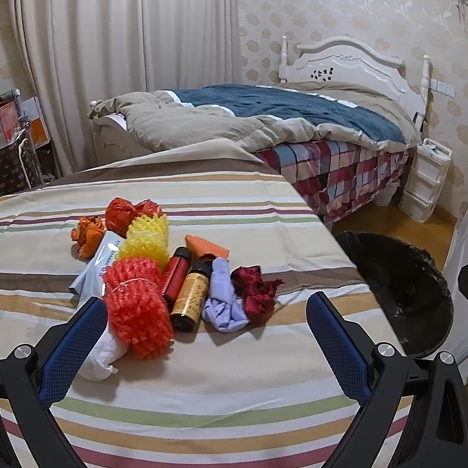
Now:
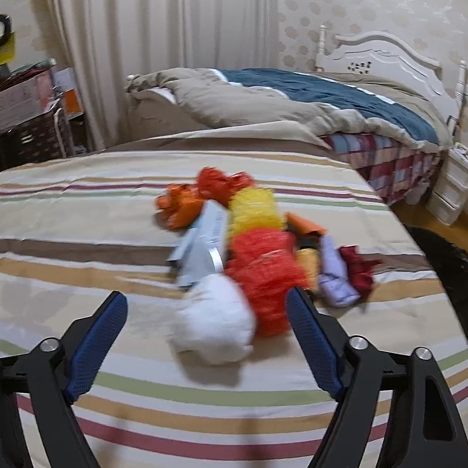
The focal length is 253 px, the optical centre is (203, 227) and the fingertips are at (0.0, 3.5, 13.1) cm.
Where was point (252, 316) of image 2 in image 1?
[115, 339]
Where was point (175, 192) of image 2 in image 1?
[85, 225]
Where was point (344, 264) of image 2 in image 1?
[231, 288]
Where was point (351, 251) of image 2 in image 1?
[251, 271]
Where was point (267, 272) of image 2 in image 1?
[118, 300]
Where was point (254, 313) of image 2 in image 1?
[117, 337]
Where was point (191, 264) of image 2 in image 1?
[85, 291]
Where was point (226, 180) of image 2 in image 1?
[129, 209]
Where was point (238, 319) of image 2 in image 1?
[100, 341]
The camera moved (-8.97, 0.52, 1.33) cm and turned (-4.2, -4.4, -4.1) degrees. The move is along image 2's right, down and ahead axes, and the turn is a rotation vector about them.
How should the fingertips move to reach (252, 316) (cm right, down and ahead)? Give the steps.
Match in image 1: (115, 339)
Lens distortion: too large to triangulate
Estimated depth ~ 15.8 cm
Right of the camera ~ 3.2 cm
Down from the camera ~ 5.9 cm
From the fingertips = (right, down, depth) - fingertips = (3.2, 5.9, 15.8) - (0.0, 3.5, 13.1) = (3.2, 2.4, 2.7) cm
Would the fingertips close on that exact spot? no
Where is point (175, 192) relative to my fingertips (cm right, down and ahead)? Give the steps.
Match in image 1: (85, 225)
Lens distortion: too large to triangulate
Estimated depth ~ 27.5 cm
Right of the camera = (x - centre x) * depth / focal length = (175 - 203) * 27.5 / 253 = -3.0 cm
Down from the camera = (y - centre y) * depth / focal length = (192 - 227) * 27.5 / 253 = -3.8 cm
From the fingertips = (right, down, depth) - fingertips = (-3.0, -3.8, 27.5) - (0.0, 3.5, 13.1) = (-3.0, -7.3, 14.4) cm
Would the fingertips close on that exact spot? no
